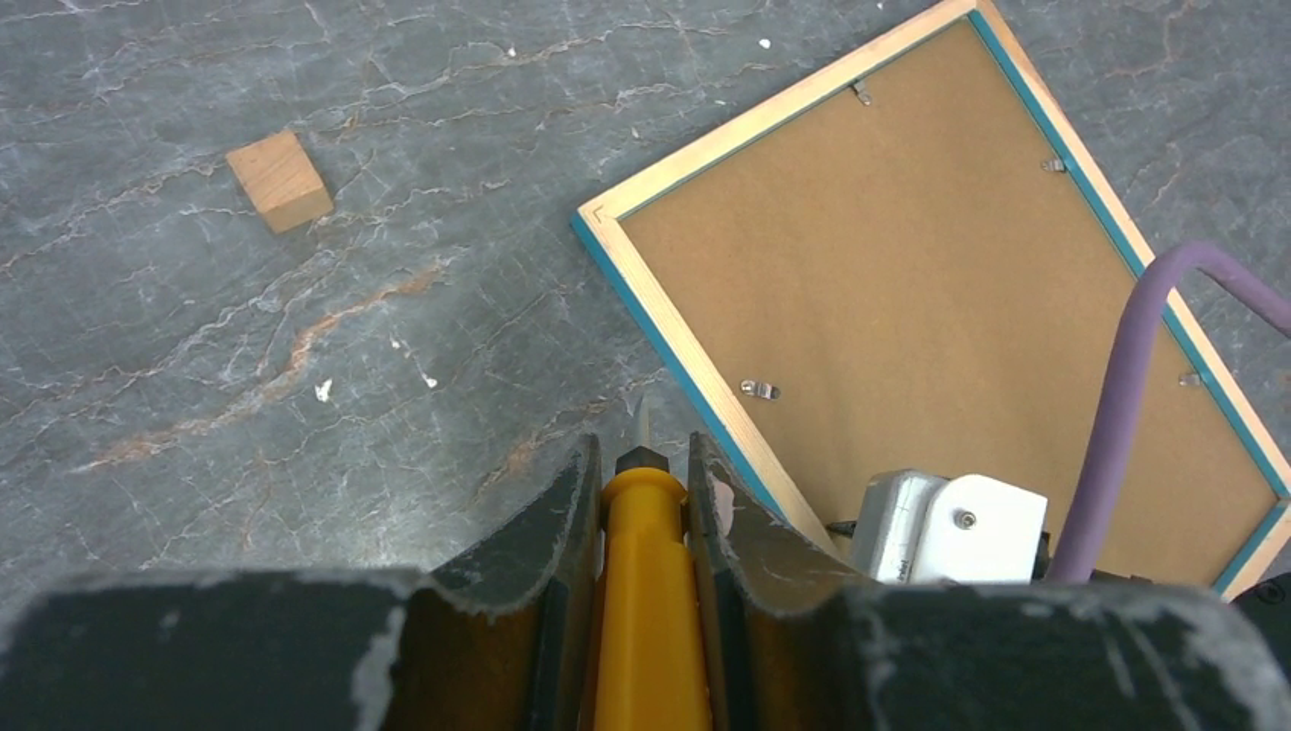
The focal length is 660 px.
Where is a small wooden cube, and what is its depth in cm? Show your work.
Position in the image: (277, 181)
Edges: (250, 199), (312, 164)
Apparent span = √((312 − 250)² + (199 − 164)²) = 71 px
True span ≈ 3.0 cm
Distance from the camera = focal length × true span ÷ apparent span = 660 × 3.0 ÷ 71 = 27.9 cm
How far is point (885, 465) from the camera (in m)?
0.38
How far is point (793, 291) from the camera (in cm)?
37.8
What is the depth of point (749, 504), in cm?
10.3
